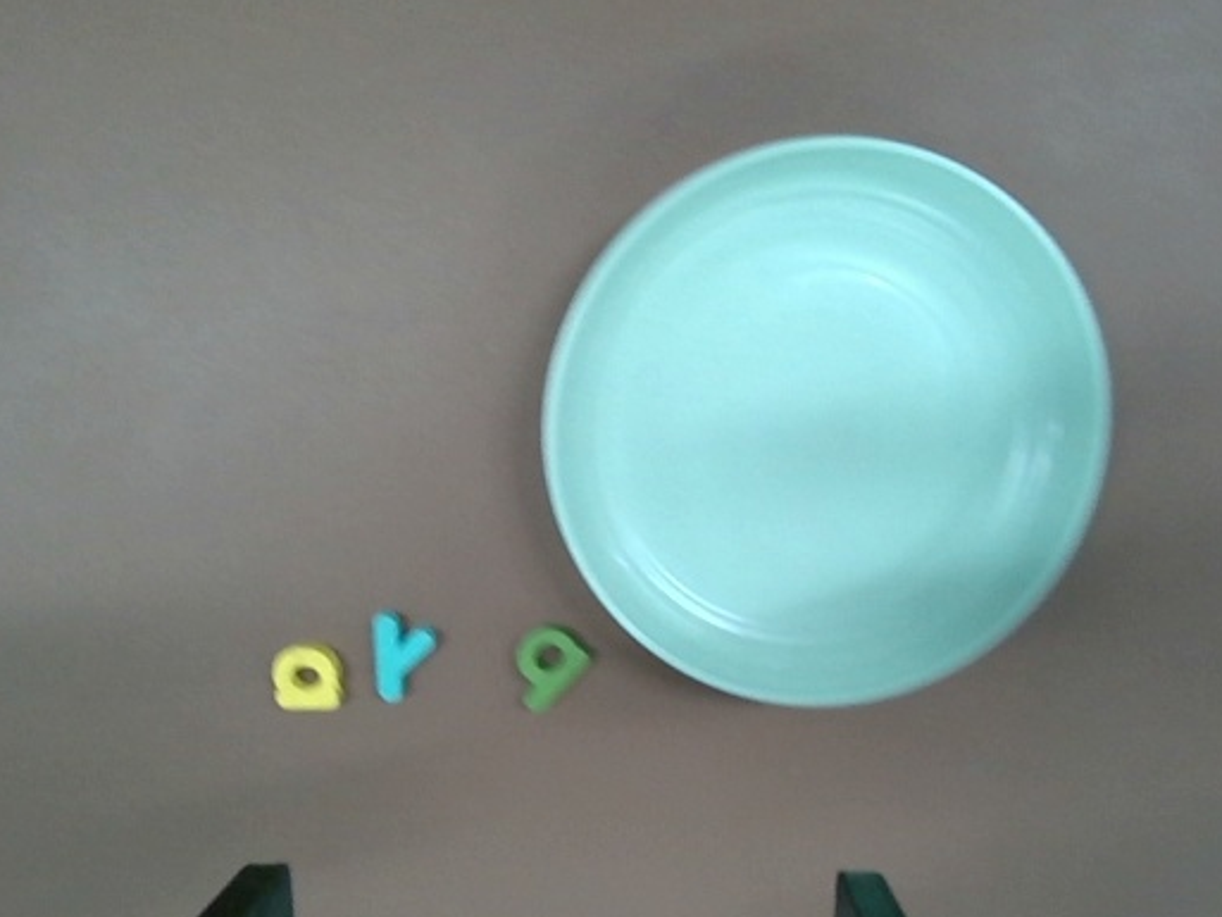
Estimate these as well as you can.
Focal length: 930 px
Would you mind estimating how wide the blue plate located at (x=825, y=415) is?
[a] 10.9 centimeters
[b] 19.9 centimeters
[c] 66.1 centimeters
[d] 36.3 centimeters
[b] 19.9 centimeters
